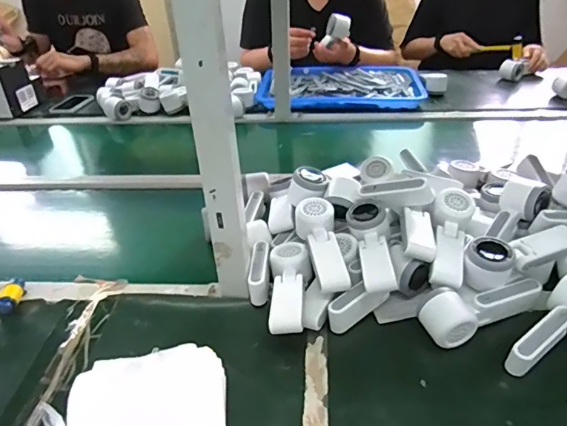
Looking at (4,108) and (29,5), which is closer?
(4,108)

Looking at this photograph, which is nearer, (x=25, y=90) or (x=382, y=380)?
(x=382, y=380)

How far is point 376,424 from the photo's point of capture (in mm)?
486

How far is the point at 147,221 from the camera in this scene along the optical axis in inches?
96.00

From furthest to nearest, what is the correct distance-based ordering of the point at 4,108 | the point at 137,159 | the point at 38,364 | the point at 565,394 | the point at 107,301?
the point at 137,159 > the point at 4,108 > the point at 107,301 > the point at 38,364 > the point at 565,394

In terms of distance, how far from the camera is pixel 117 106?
3.995 ft

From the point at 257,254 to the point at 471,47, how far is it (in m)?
1.241

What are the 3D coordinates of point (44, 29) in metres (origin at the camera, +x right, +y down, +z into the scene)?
(-0.869, -0.668, 1.643)

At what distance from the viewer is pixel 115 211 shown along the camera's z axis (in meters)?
2.457

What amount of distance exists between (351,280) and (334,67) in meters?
1.003

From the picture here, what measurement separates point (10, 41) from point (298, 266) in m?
1.406

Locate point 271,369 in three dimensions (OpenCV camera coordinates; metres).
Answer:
(-0.014, 0.189, 0.547)

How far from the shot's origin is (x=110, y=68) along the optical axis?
1.554 metres

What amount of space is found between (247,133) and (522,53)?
2.968ft

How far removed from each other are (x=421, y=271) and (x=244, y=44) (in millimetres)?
1336

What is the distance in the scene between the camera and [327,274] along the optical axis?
0.594m

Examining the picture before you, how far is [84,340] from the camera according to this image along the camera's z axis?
587 millimetres

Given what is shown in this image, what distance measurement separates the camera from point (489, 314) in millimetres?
568

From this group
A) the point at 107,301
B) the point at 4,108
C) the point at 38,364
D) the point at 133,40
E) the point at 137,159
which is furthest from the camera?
the point at 137,159

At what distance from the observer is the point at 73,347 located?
583 mm

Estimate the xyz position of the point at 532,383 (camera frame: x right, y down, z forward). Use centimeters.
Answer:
(28.5, 19.5, 51.7)

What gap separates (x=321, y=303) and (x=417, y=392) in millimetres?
154
